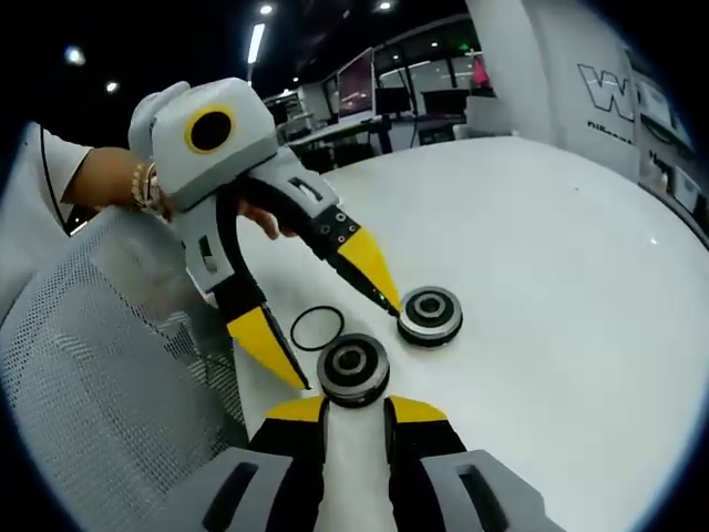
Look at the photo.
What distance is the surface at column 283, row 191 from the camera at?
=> 4.9 inches
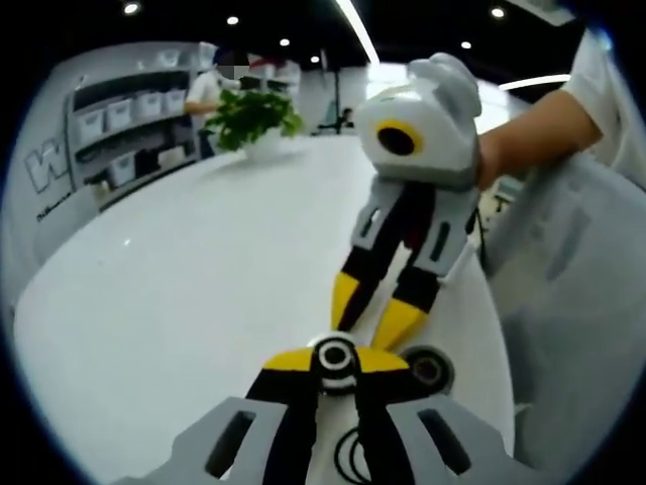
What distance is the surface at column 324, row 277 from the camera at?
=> 8.3 inches
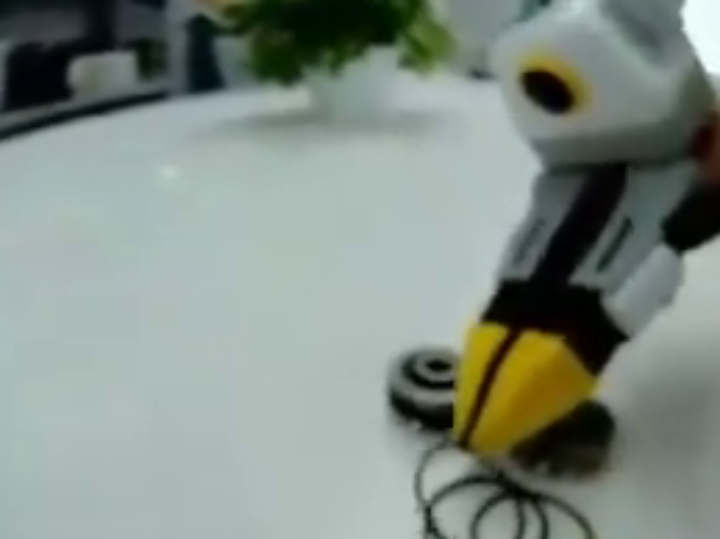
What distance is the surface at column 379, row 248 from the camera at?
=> 17.0 inches
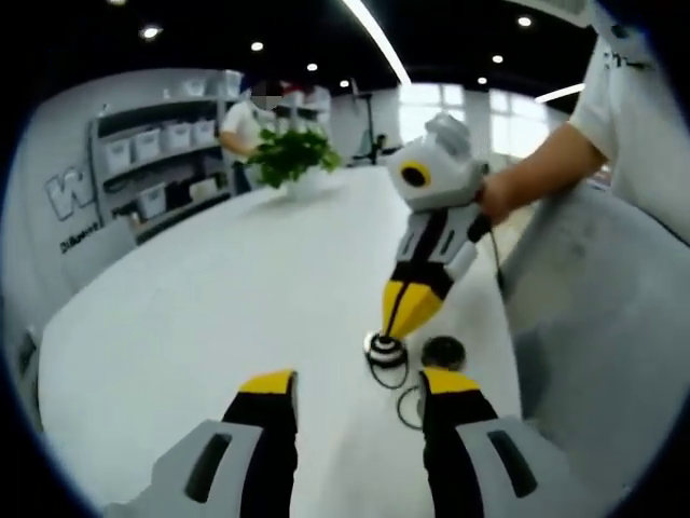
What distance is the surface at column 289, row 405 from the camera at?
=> 3.0 inches
